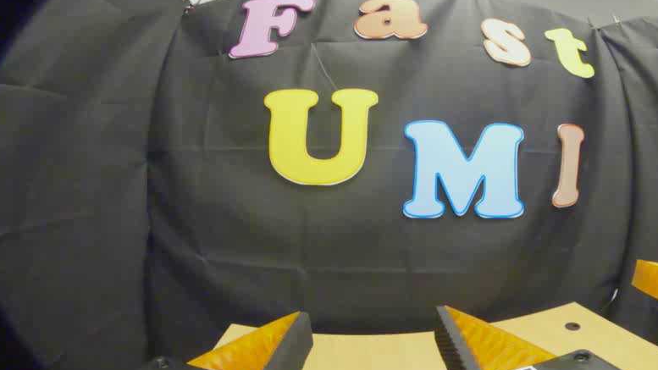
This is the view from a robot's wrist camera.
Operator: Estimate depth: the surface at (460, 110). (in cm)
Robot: 73.6 centimetres from the camera.
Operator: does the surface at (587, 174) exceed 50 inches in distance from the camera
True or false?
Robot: false
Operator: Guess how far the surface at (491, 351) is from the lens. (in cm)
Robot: It's roughly 7.6 centimetres from the lens.
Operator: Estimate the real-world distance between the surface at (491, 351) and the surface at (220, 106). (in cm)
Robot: It comes to 96.5 centimetres.
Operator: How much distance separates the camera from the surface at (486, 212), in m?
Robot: 0.699 metres from the camera.
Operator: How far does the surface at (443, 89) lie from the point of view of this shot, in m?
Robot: About 0.747 metres.
